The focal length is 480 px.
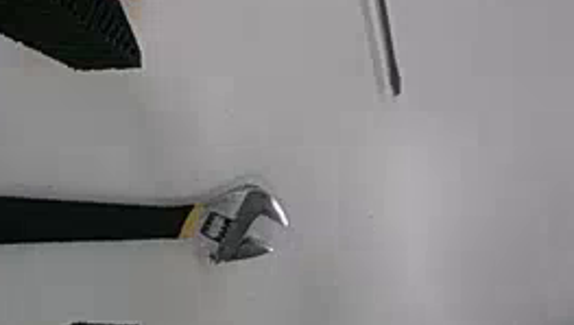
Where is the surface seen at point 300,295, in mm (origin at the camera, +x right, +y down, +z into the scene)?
(10, 96, 335)

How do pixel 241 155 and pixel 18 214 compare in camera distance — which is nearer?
pixel 18 214

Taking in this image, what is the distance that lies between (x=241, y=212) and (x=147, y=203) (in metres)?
0.055

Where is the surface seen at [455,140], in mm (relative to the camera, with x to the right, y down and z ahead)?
(135, -17, 374)

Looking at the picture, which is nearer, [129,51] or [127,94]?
[129,51]

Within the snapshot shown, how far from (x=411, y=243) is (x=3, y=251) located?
0.910 ft

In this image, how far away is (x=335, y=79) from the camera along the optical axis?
31.8cm

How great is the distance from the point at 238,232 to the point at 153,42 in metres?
0.120

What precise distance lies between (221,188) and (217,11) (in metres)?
0.104

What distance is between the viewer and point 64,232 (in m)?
0.254

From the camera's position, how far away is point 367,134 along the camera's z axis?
0.337 meters

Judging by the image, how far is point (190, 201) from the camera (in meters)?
0.290

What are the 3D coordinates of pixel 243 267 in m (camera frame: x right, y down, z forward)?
(-0.028, 0.070, 0.312)

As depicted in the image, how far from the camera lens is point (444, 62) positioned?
35.6 centimetres

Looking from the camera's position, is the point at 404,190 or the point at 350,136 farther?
the point at 404,190

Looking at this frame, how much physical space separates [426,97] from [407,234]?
0.108 metres

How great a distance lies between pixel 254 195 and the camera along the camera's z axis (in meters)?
0.296

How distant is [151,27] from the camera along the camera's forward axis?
0.265m

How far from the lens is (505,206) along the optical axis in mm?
415

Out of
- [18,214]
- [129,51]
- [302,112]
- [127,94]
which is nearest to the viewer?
[129,51]

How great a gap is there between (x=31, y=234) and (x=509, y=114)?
1.191 ft

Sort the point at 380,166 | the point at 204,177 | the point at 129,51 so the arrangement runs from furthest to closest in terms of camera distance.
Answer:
the point at 380,166, the point at 204,177, the point at 129,51

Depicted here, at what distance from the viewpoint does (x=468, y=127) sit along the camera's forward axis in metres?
0.378
